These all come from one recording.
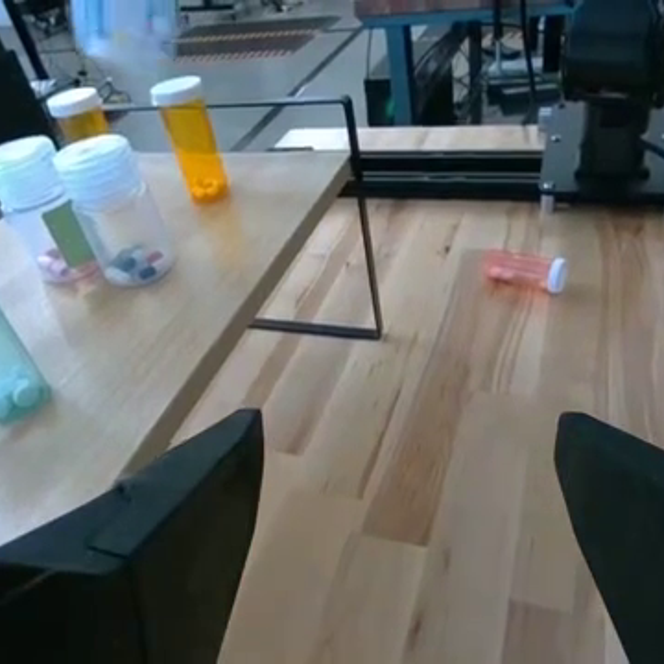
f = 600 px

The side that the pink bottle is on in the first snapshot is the right.
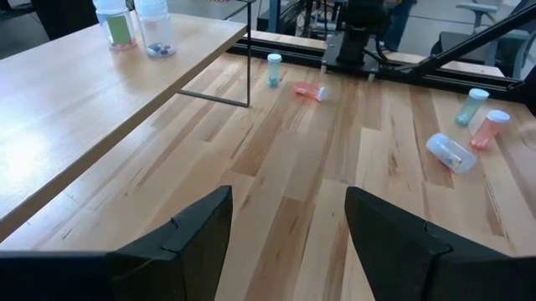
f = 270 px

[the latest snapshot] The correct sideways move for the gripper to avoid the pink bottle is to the left.
